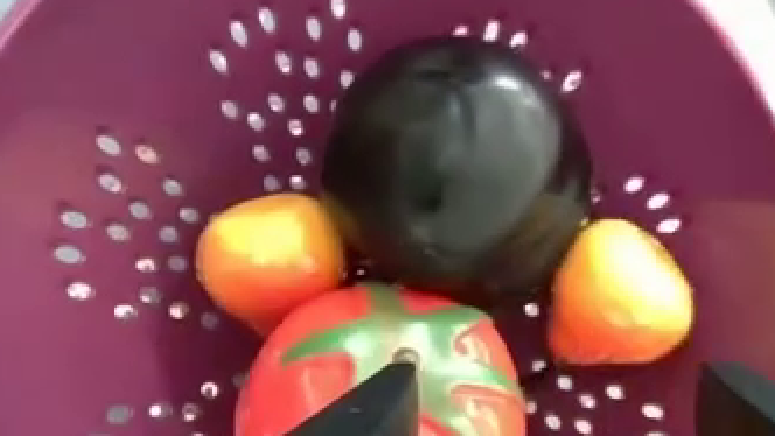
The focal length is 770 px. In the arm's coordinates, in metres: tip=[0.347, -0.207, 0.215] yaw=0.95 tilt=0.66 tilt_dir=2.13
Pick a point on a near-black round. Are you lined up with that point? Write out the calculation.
Near-black round: at (454, 138)
Where the gripper would land, going straight down: (507, 417)
Gap right in the picture: about -0.014 m
Gap up in the picture: about 0.048 m
Picture right, in the arm's axes = (cos(yaw), sin(yaw)) = (cos(0.95), sin(0.95)) = (0.582, 0.813)
Picture up, in the arm's axes = (-sin(yaw), cos(yaw)) = (-0.813, 0.582)
Move = gap right * picture right + gap up * picture up = -0.014 * (0.582, 0.813) + 0.048 * (-0.813, 0.582) = (-0.047, 0.017) m
Target = tip + move = (0.347, -0.207) + (-0.047, 0.017) = (0.300, -0.190) m
Distance to move = sqrt((-0.047)^2 + 0.017^2) = 0.050 m
Lined up (within 0.02 m)? 0.050 >= 0.02, so no
